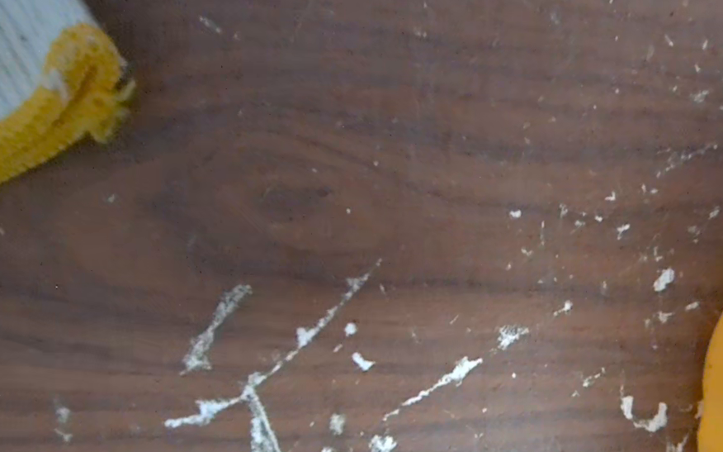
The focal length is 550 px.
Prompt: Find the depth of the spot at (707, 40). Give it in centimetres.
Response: 15.0 cm

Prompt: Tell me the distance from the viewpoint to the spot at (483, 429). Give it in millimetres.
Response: 157 mm

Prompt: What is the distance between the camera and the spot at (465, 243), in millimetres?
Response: 156 mm

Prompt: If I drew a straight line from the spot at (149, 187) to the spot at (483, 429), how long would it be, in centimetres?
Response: 10.5 cm

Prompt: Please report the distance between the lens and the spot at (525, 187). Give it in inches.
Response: 6.1 in

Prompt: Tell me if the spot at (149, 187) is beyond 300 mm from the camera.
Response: no

